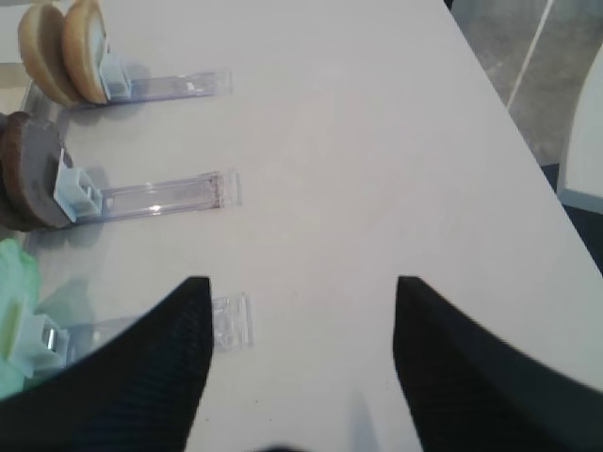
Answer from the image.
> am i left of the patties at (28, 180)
nope
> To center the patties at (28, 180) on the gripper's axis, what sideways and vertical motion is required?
left by 7.6 inches, down by 1.2 inches
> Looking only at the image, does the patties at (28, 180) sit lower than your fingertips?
nope
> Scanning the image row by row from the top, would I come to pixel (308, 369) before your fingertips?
nope
